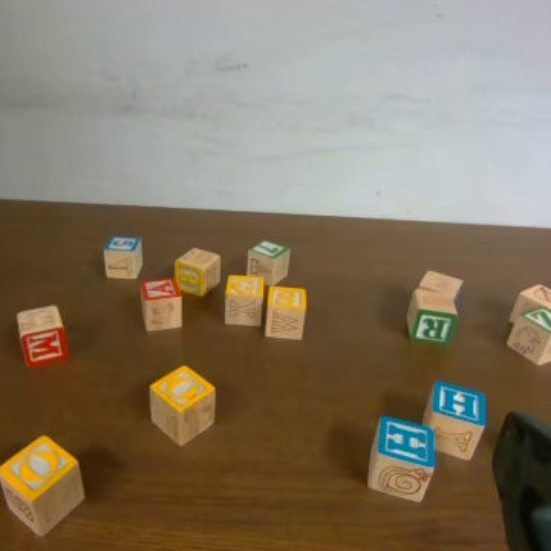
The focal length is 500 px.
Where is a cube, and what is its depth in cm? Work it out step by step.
Pixel: (40, 476)
Edge pixels: (11, 510), (72, 456)
Span in pixels = √((72 − 11)² + (510 − 456)²) = 81 px
Physical span ≈ 4.0 cm
Distance from the camera = focal length × physical span / span in pixels = 500 × 4.0 / 81 = 24.7 cm
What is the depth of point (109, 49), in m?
0.546
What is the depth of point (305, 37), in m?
0.522
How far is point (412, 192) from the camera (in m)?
0.598
